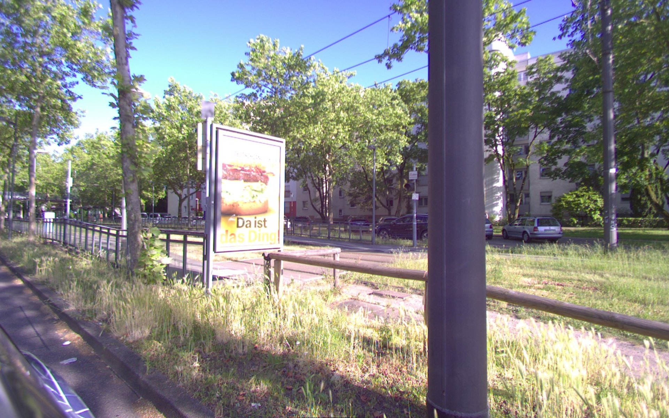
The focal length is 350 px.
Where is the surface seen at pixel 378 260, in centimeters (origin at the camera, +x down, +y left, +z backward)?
(165, -161, -1129)

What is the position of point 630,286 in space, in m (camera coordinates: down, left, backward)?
(1.34, -5.33, -6.15)

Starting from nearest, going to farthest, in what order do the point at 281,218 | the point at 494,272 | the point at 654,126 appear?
the point at 281,218
the point at 494,272
the point at 654,126

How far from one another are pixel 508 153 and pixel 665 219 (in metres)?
12.9

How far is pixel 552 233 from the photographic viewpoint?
61.9ft

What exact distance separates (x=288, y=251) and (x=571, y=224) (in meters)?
35.5

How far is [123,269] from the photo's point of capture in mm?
8419

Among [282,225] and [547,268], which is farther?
[547,268]

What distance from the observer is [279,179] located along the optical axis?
20.5 feet

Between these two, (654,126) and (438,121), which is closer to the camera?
(438,121)

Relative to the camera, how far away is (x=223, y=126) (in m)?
5.45

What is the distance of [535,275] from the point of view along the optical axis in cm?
791

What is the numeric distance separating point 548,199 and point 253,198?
134 ft

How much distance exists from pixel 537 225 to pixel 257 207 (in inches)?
719

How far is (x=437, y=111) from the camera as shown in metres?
2.01

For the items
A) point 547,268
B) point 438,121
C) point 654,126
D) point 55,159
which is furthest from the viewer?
point 55,159

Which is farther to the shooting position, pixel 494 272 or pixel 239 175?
pixel 494 272

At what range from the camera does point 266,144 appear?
6.04 metres

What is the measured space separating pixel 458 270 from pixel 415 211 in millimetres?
39261

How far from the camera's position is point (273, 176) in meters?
6.16

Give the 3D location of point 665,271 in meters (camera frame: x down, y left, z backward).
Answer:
(1.44, -7.85, -8.12)

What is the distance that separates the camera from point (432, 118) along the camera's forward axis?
2.09 metres

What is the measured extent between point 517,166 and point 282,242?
33229mm
